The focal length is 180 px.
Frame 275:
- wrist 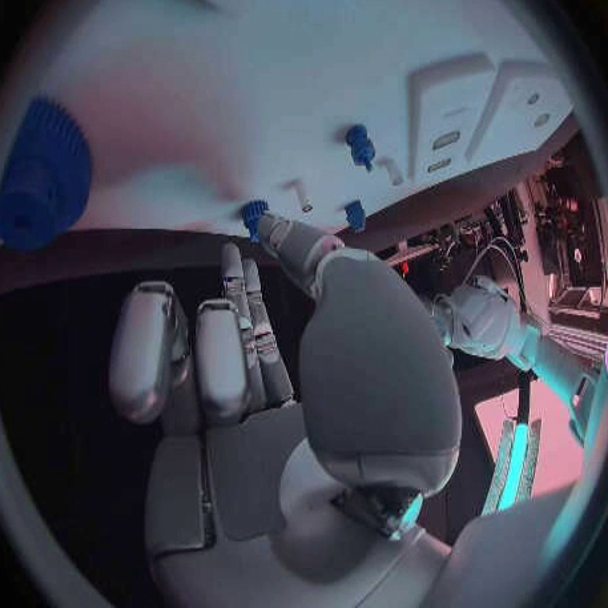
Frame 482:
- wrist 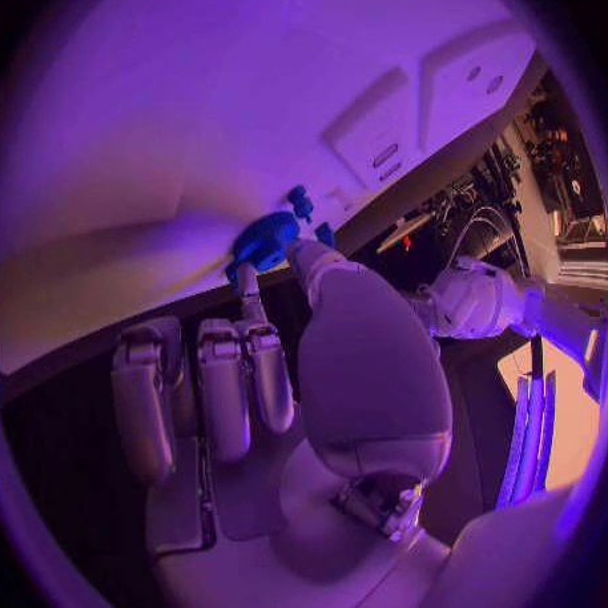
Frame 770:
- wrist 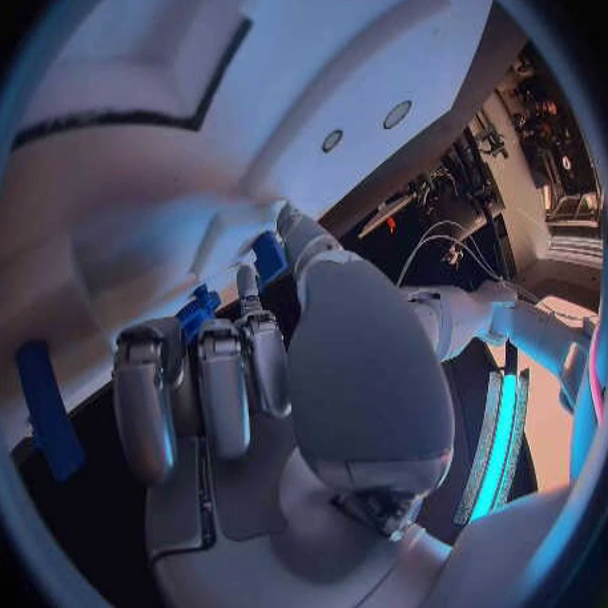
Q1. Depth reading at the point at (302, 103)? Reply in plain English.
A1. It's about 5.1 centimeters away.

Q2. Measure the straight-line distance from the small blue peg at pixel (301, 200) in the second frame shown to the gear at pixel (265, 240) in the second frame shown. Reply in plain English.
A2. About 3.5 centimeters, straight-line.

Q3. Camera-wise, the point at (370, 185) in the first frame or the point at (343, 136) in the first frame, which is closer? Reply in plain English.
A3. It's the point at (343, 136) in the first frame.

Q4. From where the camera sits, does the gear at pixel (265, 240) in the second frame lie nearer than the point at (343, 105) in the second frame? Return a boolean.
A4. false

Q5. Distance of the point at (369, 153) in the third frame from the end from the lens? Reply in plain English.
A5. Looks like 8.6 centimeters.

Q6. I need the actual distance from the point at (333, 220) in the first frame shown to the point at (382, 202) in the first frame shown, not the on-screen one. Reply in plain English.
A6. About 6.6 centimeters.

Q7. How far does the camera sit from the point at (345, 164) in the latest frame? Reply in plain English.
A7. Maybe 11.3 centimeters.

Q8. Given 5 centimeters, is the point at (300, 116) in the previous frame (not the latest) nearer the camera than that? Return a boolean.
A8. false

